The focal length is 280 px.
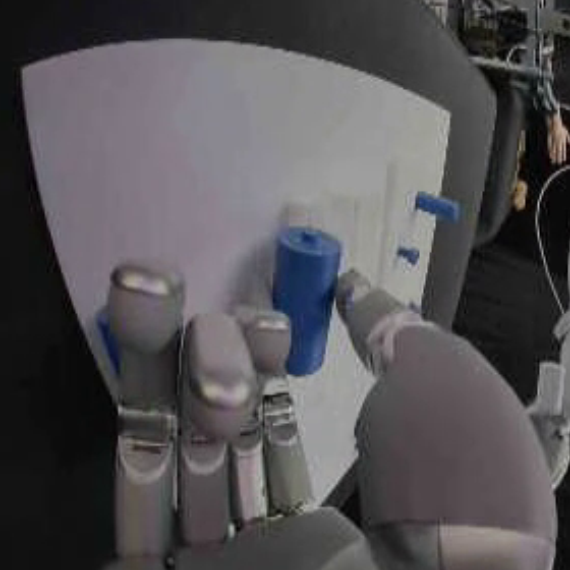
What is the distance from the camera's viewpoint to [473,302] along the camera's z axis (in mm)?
1570

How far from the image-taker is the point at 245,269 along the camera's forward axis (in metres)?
0.146

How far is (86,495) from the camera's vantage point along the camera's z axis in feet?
0.338

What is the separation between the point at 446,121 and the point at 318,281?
0.971 ft

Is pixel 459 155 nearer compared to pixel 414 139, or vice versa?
pixel 414 139

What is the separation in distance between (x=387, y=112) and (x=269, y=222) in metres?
0.131

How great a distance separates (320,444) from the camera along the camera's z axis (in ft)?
0.855

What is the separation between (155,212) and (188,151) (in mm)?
24

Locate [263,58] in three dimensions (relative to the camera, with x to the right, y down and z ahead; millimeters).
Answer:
(-12, -89, 121)

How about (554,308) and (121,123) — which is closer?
(121,123)

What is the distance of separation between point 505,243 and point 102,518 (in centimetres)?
344.8

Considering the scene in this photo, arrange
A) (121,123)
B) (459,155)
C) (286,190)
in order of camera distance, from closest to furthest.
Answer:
(121,123) → (286,190) → (459,155)

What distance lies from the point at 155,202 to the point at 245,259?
0.053 metres

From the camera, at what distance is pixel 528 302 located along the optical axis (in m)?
1.561

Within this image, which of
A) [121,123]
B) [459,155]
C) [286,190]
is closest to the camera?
[121,123]

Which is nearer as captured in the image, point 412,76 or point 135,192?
point 135,192

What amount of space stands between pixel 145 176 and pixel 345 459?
1.133ft

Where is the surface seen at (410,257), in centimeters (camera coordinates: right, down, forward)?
(12.1, -2.5, 25.2)

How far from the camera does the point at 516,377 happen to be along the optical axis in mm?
1054

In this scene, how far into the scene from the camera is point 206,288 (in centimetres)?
13.2

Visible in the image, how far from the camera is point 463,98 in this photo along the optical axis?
0.317m

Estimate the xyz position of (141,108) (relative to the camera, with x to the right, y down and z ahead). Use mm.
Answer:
(-54, -55, 92)

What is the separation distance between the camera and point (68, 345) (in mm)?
92
